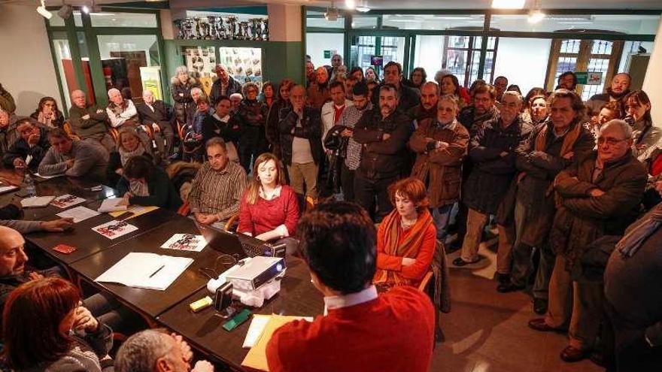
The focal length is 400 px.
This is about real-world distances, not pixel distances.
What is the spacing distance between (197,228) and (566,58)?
287 inches

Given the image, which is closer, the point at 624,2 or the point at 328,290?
the point at 328,290

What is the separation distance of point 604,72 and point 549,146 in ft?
16.3

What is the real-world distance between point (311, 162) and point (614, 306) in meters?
3.37

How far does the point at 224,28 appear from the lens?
806 centimetres

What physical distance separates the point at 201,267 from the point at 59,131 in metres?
2.92

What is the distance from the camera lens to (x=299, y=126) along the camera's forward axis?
474 cm

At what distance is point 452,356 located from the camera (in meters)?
2.82

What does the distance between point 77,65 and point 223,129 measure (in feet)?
15.0

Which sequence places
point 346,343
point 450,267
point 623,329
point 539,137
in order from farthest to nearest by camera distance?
point 450,267 > point 539,137 > point 623,329 > point 346,343

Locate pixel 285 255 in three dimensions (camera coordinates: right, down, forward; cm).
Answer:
(-29, 44, 252)

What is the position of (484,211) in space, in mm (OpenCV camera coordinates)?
(1419, 237, 3688)

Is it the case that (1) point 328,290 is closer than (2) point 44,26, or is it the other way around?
(1) point 328,290

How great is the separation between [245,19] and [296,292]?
6867 mm

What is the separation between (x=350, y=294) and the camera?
1.12 metres

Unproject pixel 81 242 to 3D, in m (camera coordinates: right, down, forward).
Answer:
(-1.79, 0.41, 2.86)

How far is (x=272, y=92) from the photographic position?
236 inches

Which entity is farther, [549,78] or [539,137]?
[549,78]

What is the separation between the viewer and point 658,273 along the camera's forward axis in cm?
190

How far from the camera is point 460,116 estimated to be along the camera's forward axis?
442 centimetres

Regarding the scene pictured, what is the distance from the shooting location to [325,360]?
3.57 ft

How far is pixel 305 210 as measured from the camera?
3.32m

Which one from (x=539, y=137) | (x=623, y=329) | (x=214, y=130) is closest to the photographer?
(x=623, y=329)
